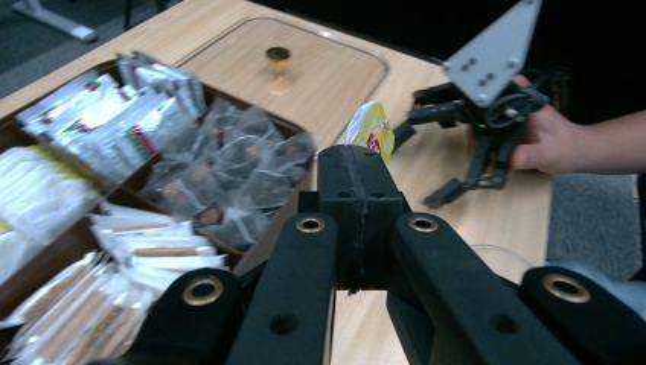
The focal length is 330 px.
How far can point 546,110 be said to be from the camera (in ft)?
1.008

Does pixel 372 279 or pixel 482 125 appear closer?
pixel 372 279

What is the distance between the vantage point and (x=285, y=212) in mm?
251

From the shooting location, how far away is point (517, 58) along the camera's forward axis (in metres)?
0.248

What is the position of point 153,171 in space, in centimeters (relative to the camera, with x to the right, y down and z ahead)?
(-14.6, -1.0, 28.2)

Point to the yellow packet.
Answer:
[370,131]

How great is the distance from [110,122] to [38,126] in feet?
0.206

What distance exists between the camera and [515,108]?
0.270m

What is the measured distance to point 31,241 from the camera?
0.258m

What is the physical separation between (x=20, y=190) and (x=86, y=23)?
1.751 meters

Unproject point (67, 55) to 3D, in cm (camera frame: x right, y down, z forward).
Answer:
(-111.5, -55.7, 143.1)

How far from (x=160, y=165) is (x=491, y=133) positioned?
293 millimetres

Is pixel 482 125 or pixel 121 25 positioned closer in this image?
pixel 482 125

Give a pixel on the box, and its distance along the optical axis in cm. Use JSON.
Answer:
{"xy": [19, 137], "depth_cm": 29.2}

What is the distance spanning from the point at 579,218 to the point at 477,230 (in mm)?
1047

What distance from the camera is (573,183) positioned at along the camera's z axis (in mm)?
1181

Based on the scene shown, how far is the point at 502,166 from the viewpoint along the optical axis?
0.293 metres

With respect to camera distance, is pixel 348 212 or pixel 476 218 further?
pixel 476 218

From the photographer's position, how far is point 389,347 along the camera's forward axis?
10.00 inches
